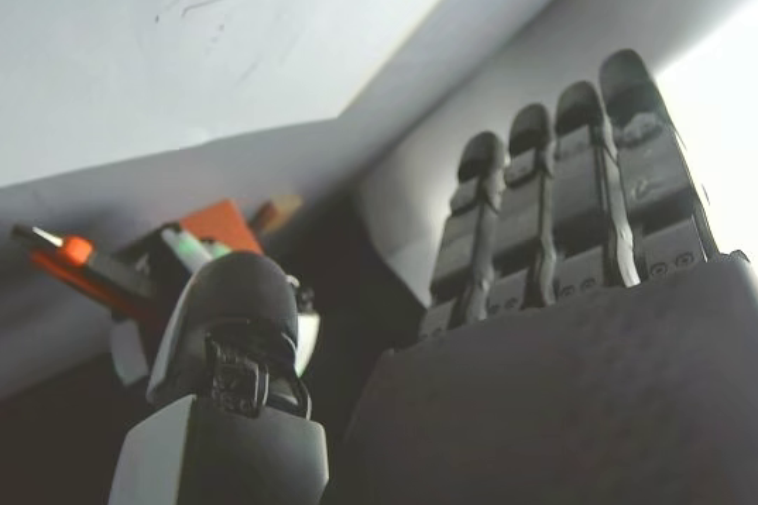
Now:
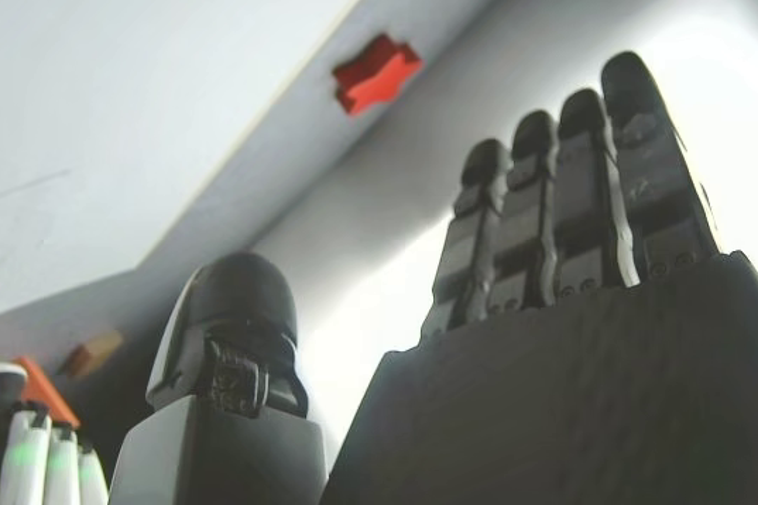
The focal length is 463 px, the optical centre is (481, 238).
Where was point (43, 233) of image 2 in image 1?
[286, 48]
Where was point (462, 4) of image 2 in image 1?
out of view
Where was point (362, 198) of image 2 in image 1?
[533, 79]
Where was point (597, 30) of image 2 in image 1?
out of view
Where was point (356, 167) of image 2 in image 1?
[531, 44]
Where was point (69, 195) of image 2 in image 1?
[317, 4]
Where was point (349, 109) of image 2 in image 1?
out of view
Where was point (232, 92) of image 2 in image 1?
out of view
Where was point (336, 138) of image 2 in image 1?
[523, 5]
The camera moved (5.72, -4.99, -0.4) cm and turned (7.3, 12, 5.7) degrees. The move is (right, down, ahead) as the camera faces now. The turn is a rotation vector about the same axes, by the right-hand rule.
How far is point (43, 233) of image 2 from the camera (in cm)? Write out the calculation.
In image 1: (286, 48)
Lens distortion: too large to triangulate
Estimated depth ≈ 21.1 cm
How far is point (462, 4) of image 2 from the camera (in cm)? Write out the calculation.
In image 1: out of view, so can't triangulate
Estimated depth ≈ 31.7 cm
